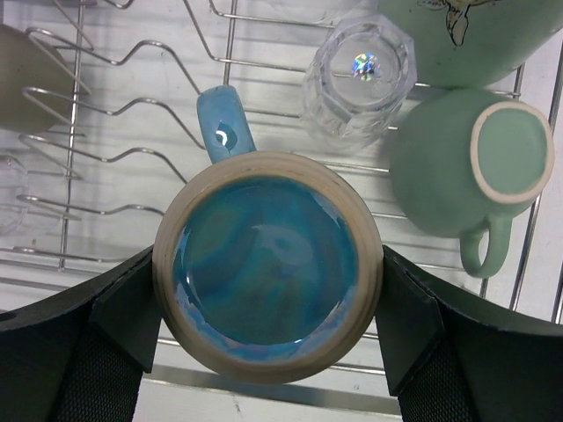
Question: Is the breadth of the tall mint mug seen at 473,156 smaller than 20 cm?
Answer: yes

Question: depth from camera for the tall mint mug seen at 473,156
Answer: 16.7 cm

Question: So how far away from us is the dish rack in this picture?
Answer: 25.6 cm

